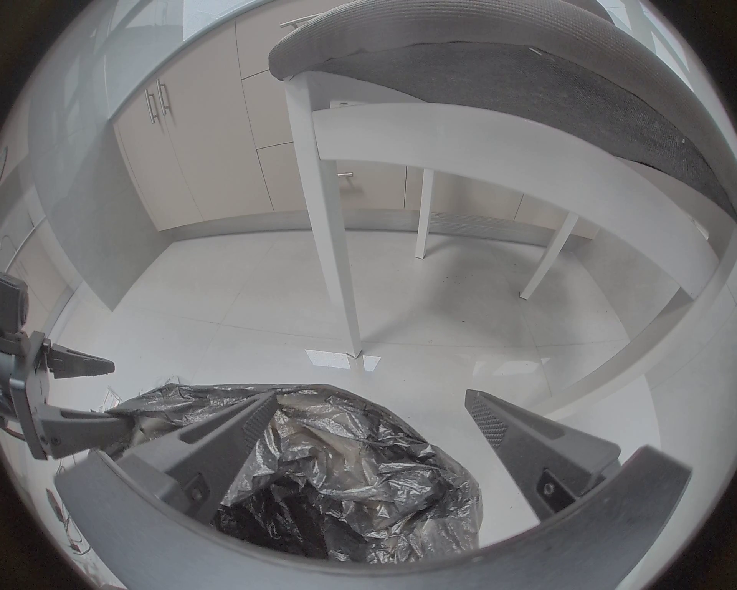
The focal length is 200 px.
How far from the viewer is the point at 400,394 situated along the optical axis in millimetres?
337

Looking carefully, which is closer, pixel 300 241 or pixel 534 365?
pixel 534 365

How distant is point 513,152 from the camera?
0.245 feet

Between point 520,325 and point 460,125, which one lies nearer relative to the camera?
point 460,125

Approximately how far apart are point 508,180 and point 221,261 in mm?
858

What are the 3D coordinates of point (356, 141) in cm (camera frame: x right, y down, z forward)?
(-0.9, -10.8, 11.8)

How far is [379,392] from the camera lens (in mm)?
342

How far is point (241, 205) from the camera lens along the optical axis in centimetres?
62.1

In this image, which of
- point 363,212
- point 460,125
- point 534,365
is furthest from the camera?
point 363,212

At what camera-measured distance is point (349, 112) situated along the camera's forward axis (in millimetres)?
103

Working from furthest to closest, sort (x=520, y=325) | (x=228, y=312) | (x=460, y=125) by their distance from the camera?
(x=228, y=312) > (x=520, y=325) > (x=460, y=125)

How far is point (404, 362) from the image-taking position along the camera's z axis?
1.245 ft

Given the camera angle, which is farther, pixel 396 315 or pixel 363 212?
pixel 363 212

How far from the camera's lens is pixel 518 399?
0.996 ft

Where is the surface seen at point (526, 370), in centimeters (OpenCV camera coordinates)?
(34.3, 16.0, 34.1)

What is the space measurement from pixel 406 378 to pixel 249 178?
0.749 meters

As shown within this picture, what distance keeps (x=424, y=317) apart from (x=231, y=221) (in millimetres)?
871

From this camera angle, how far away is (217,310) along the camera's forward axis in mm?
489

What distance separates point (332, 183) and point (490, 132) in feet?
0.435

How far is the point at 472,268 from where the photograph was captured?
0.562 metres

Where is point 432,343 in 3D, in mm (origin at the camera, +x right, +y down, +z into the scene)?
(137, 101, 405)

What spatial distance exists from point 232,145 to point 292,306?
1.829 ft

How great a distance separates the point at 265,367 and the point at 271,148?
602 mm
